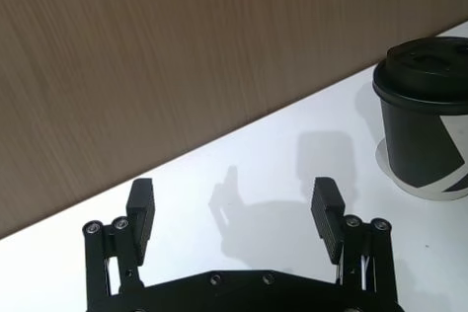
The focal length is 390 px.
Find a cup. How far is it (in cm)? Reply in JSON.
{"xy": [444, 89], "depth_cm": 24.2}
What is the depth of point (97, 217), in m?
0.362
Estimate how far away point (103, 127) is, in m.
0.373
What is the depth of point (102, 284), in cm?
13.3
